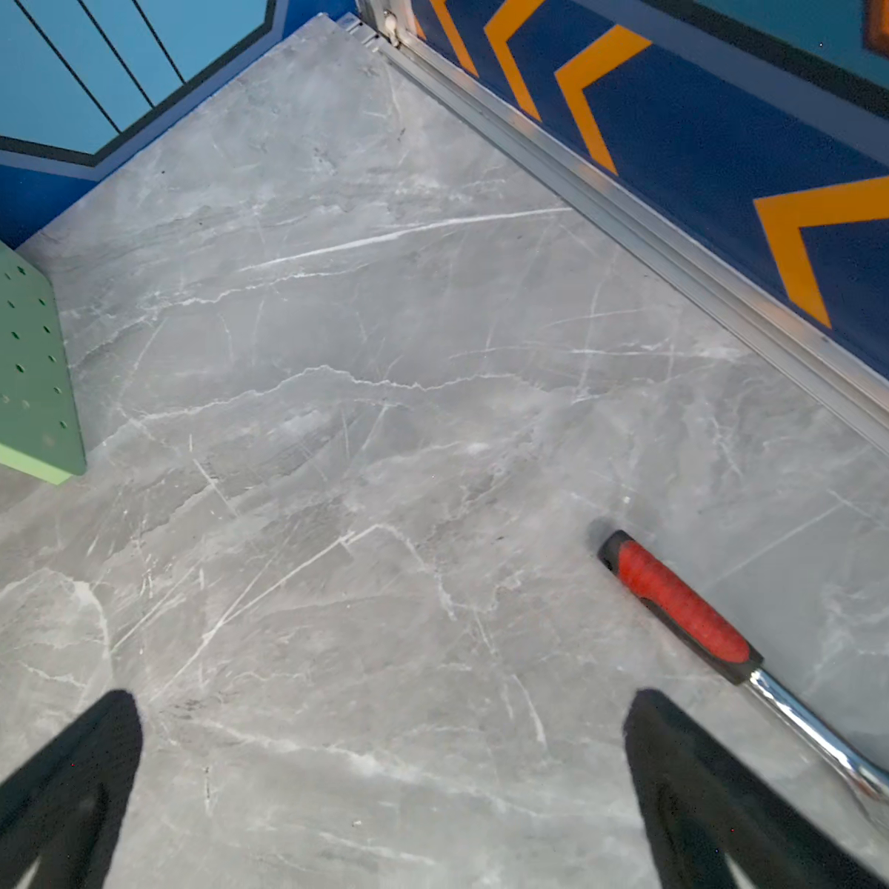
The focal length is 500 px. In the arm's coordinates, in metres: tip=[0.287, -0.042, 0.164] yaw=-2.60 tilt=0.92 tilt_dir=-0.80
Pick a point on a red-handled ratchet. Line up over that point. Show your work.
Red-handled ratchet: at (677, 601)
Spot straight below the gripper: (470, 685)
Gap right in the image ≈ 0.089 m
Gap up in the image ≈ 0.029 m
Image right, in the arm's axes = (cos(yaw), sin(yaw)) = (cos(-2.60), sin(-2.60)) = (-0.857, -0.516)
Image up, in the arm's axes = (-sin(yaw), cos(yaw)) = (0.516, -0.857)
Move = gap right × image right + gap up × image up = 0.089 × (-0.857, -0.516) + 0.029 × (0.516, -0.857) = (-0.061, -0.071) m
Goal = tip + move = (0.287, -0.042) + (-0.061, -0.071) = (0.226, -0.113) m
Distance to move = √((-0.061)² + (-0.071)²) = 0.094 m
Lined up to begin with (within 0.02 m)? 0.094 ≥ 0.02, so no
